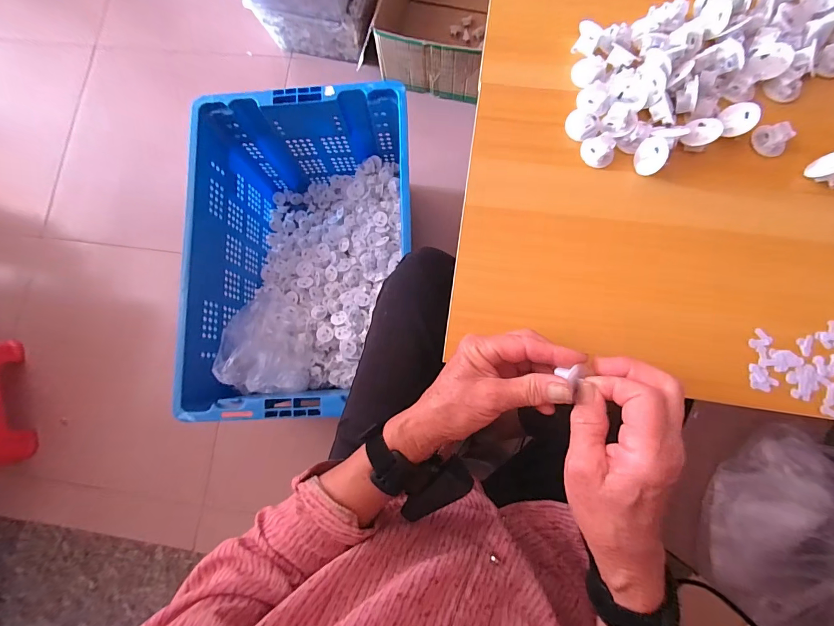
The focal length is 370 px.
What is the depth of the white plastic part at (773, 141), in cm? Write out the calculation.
Endpoints: (750, 135), (795, 135)
Real size ≈ 4.3 cm
Size in pixels = 795 − 750 = 45 px
Depth = focal length × real size ÷ size in pixels = 370 × 4.3 ÷ 45 = 35.4 cm
